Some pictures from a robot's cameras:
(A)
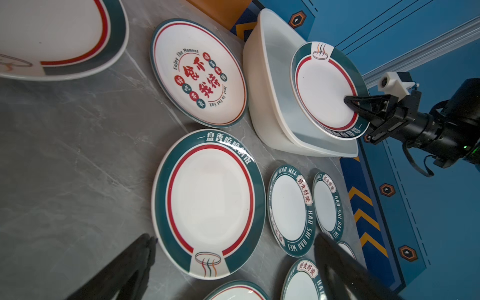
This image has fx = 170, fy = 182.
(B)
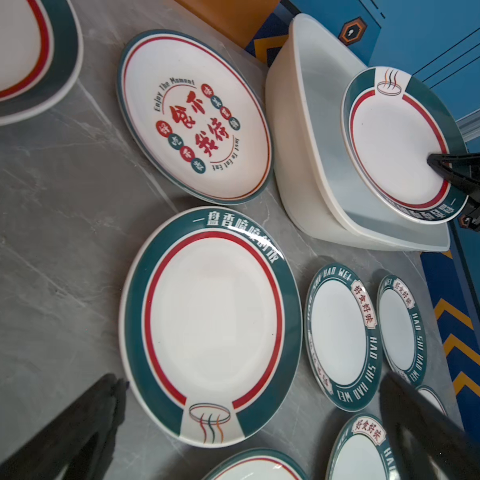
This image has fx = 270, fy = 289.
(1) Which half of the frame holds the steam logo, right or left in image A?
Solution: Right.
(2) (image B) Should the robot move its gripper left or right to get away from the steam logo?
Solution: Left.
